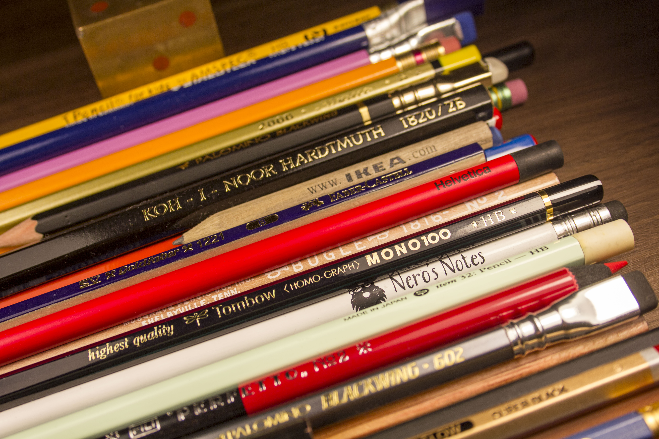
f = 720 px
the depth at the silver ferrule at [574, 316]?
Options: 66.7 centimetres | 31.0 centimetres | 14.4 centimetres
14.4 centimetres
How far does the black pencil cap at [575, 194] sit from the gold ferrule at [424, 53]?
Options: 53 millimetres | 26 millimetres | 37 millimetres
53 millimetres
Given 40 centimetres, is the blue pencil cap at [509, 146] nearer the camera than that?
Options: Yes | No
Yes
